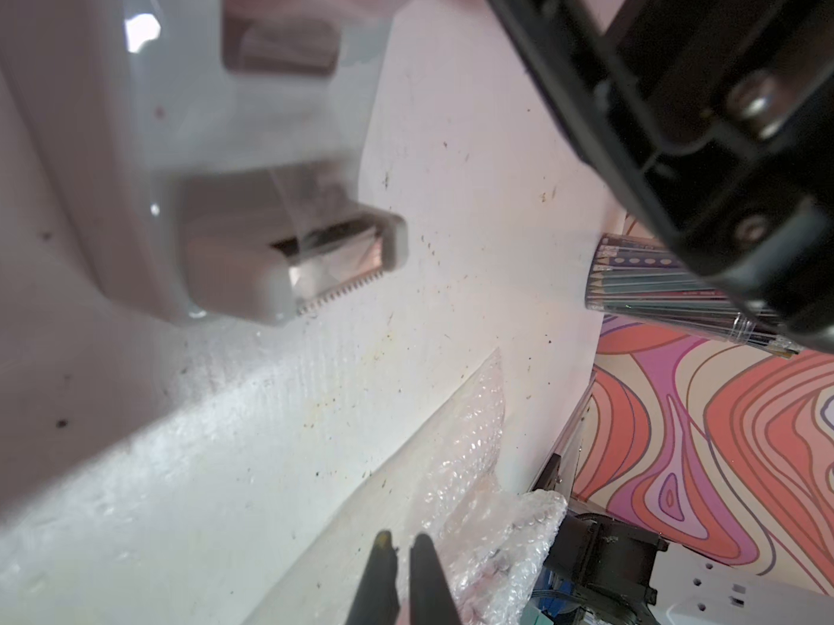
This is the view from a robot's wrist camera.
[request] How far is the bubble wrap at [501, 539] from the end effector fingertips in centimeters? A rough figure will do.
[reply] roughly 18 centimeters
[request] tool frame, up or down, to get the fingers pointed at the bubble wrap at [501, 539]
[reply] down
